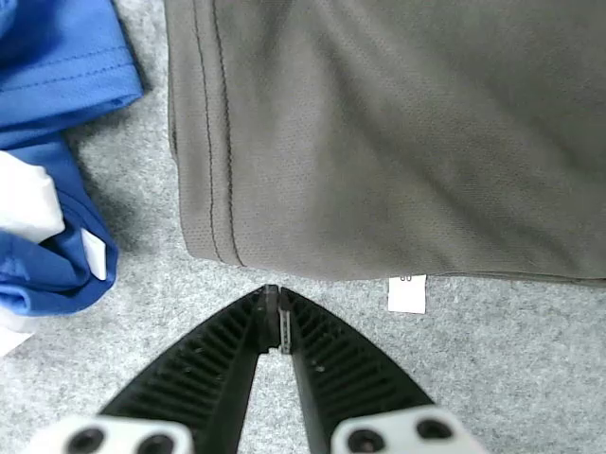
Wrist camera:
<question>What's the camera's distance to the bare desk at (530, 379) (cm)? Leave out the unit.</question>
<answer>19.5</answer>
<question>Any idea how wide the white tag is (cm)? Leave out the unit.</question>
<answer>1.6</answer>
